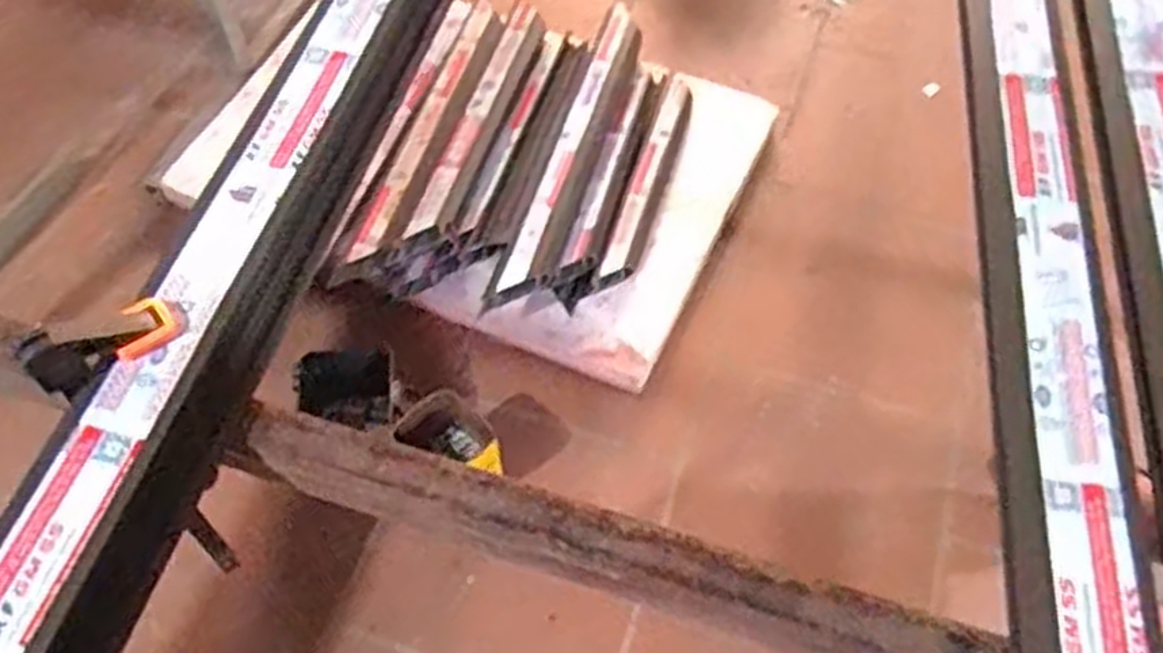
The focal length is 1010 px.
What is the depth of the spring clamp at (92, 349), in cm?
62.9
